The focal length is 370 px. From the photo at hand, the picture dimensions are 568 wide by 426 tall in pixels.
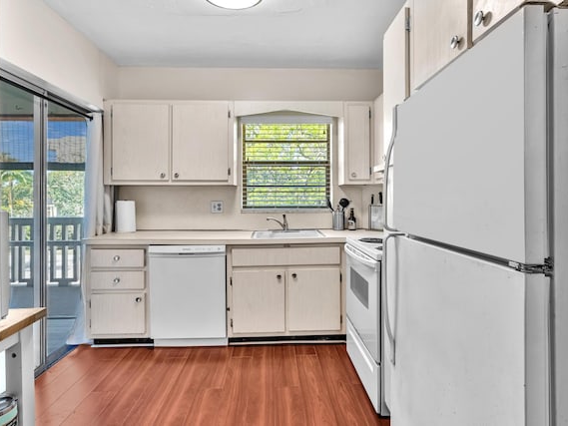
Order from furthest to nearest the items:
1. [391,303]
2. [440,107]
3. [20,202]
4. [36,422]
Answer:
[20,202] > [36,422] > [391,303] > [440,107]

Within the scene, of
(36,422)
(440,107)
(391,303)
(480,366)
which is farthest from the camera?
(36,422)

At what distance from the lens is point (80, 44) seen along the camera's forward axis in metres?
2.84

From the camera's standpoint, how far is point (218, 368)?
2.56 metres

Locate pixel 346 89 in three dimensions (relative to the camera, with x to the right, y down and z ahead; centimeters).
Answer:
(60, -117, 356)

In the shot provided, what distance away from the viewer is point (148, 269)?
291 cm

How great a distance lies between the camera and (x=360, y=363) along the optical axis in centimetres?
225

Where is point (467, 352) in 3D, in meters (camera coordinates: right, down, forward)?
(0.45, 0.34, 0.91)

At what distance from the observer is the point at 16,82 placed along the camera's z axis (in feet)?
7.33

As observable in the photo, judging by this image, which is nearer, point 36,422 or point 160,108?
point 36,422

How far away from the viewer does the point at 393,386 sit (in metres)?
1.49

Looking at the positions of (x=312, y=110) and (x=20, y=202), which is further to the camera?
(x=312, y=110)

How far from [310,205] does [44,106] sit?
2258mm

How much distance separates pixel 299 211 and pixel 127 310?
1.71m

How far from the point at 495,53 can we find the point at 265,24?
222 cm

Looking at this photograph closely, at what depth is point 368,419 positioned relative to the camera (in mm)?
1939

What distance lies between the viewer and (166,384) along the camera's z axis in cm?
234

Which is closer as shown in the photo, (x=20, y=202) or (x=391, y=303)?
(x=391, y=303)

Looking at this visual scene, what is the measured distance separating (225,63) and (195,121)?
0.65 meters

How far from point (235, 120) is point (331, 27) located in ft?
3.64

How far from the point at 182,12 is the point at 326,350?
2629 mm

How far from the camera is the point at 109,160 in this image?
3.22m

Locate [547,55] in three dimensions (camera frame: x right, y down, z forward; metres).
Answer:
(0.51, -0.30, 0.73)
